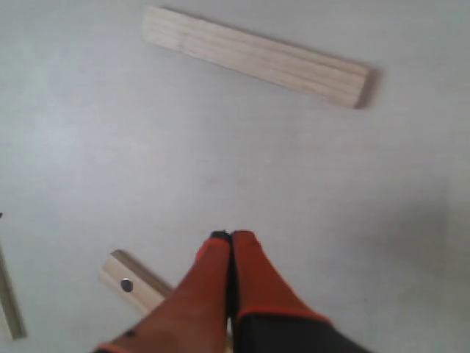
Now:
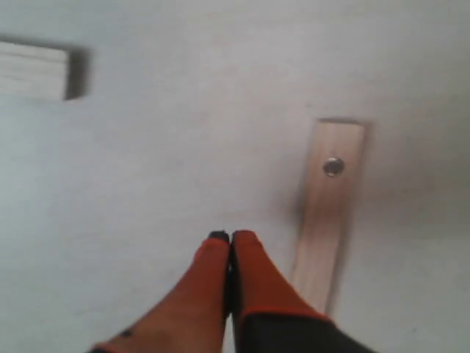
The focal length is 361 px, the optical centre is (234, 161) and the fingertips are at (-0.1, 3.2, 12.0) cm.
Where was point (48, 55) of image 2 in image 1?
[350, 69]
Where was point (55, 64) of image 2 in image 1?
[356, 77]
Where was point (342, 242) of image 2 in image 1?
out of view
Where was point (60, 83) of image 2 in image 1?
[356, 94]
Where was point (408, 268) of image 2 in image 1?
out of view
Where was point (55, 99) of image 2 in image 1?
[347, 106]
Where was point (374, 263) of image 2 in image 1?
out of view
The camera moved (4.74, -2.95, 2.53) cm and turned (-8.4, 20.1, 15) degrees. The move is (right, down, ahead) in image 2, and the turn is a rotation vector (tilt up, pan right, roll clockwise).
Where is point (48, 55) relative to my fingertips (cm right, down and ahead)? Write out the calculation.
Match in image 1: (350, 69)
Lens distortion: small
Without the rotation = (350, 69) rotated by (8.4, -20.1, -15) degrees = (188, 4)
Disparity in x = 188 - 48 = 140 px
Pixels from centre = 188 - 234 = -46 px
Depth = (focal length × move right - pixels from centre × move ahead) / disparity = (361 × 4.74 - (-46) × 2.53) / 140 = (1711.14 - (-116.38)) / 140 = 1827.52 / 140 = 13.1 cm
Right of the camera = (x - centre x) × depth / focal length = (48 - 234) × 13.1 / 361 = -6.7 cm
Down from the camera = (y - centre y) × depth / focal length = (55 - 161) × 13.1 / 361 = -3.8 cm
Offset = (right, down, depth) - fingertips = (-6.7, -3.8, 13.1) - (-0.1, 3.2, 12.0) = (-6.6, -7.0, 1.1) cm
Between the fingers? no
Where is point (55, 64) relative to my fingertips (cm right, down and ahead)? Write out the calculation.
Match in image 1: (356, 77)
Lens distortion: small
Without the rotation = (356, 77) rotated by (8.4, -20.1, -15) degrees = (196, 11)
Disparity in x = 196 - 55 = 141 px
Pixels from centre = 196 - 234 = -38 px
Depth = (focal length × move right - pixels from centre × move ahead) / disparity = (361 × 4.74 - (-38) × 2.53) / 141 = (1711.14 - (-96.14)) / 141 = 1807.28 / 141 = 12.8 cm
Right of the camera = (x - centre x) × depth / focal length = (55 - 234) × 12.8 / 361 = -6.3 cm
Down from the camera = (y - centre y) × depth / focal length = (64 - 161) × 12.8 / 361 = -3.4 cm
Offset = (right, down, depth) - fingertips = (-6.3, -3.4, 12.8) - (-0.1, 3.2, 12.0) = (-6.2, -6.6, 0.8) cm
Between the fingers? no
